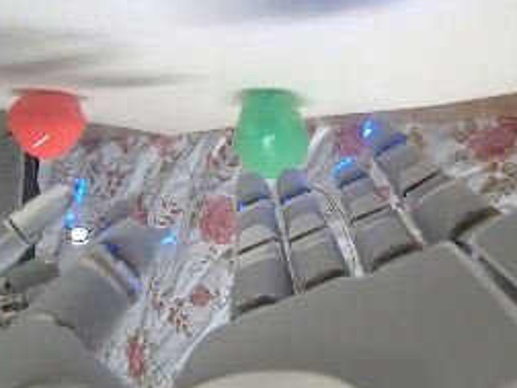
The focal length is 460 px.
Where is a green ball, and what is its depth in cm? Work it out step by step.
Position in the image: (271, 140)
Edges: (234, 134), (306, 134)
Span in pixels = 306 − 234 = 72 px
Physical span ≈ 6.4 cm
Depth = focal length × physical span / span in pixels = 460 × 6.4 / 72 = 40.9 cm
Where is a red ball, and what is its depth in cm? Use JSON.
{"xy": [48, 122], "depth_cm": 40.6}
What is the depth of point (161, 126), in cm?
60.1
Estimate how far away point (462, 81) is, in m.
0.351
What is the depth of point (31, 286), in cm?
31.0
